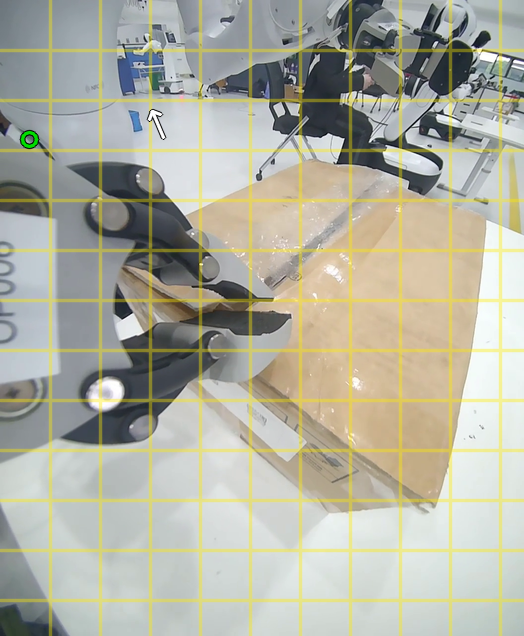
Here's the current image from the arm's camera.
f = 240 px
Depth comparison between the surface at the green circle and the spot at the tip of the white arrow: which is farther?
The spot at the tip of the white arrow lies farther out.
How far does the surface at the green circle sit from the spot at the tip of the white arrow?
About 396.0 cm.
